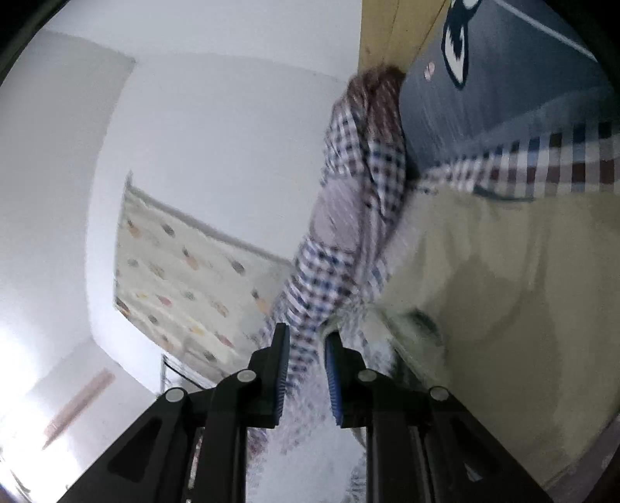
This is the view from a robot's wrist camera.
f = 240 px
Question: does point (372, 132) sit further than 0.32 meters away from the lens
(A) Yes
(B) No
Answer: A

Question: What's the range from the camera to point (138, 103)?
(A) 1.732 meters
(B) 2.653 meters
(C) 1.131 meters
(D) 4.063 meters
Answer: C

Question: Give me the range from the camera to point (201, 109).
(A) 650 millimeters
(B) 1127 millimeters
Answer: B

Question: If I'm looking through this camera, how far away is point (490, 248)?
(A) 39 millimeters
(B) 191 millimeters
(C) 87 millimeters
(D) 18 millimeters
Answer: B

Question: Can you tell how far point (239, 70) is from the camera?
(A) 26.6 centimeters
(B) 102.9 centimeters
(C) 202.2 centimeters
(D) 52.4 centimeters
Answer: B

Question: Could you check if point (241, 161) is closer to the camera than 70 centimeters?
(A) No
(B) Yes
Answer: A

